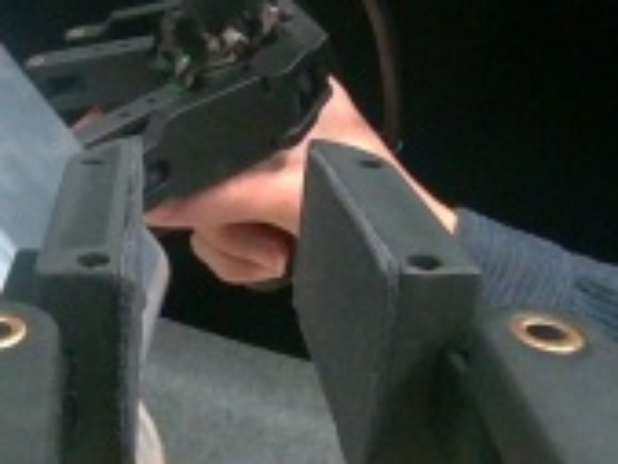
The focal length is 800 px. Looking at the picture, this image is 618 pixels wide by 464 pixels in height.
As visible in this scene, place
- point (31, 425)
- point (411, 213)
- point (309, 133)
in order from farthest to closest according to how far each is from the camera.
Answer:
1. point (309, 133)
2. point (411, 213)
3. point (31, 425)

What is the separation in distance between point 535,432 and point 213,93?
0.189 meters

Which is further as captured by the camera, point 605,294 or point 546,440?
point 605,294

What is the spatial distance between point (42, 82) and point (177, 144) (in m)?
0.080

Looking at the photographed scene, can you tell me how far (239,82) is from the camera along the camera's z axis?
24.4 centimetres

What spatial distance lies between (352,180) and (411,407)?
27 mm

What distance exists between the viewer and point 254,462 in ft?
4.568

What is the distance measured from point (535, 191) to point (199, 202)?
102.8 cm

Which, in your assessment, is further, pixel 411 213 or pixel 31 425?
pixel 411 213

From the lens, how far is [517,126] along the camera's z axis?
1188mm

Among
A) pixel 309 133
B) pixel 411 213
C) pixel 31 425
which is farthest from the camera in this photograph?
pixel 309 133

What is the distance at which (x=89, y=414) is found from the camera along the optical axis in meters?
0.080

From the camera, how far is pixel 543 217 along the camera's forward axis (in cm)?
124.7

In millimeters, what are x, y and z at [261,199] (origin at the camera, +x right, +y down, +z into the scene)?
(-17, -11, 271)

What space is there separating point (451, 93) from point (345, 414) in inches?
44.16

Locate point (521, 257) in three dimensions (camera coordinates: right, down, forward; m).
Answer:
(0.072, 0.008, 0.302)

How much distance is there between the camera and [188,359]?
1.586m

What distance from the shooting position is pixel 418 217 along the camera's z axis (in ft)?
0.297

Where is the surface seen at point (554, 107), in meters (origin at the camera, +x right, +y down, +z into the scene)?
(0.328, -0.174, 1.171)

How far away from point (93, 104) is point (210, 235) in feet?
0.215

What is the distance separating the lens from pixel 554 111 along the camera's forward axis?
1.173 metres

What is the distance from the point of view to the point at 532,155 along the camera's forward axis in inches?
47.44
